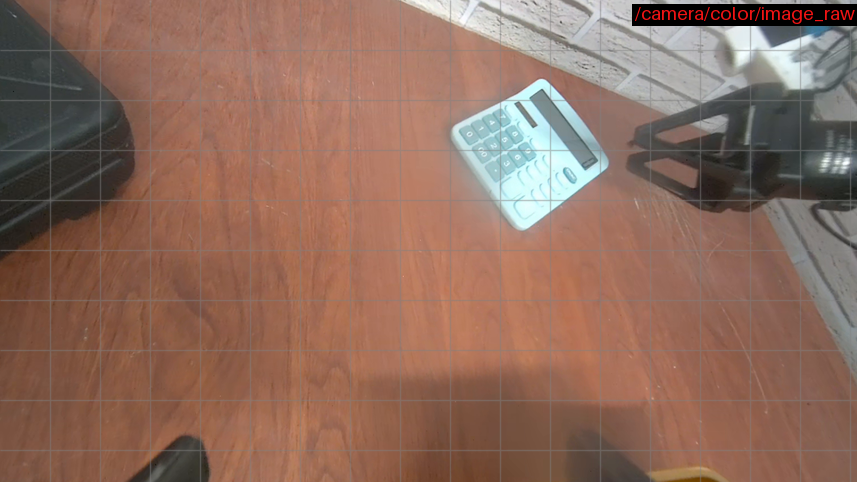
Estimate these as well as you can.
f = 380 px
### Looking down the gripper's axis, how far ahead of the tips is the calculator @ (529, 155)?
Roughly 32.5 centimeters

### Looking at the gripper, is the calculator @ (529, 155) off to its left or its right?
Right

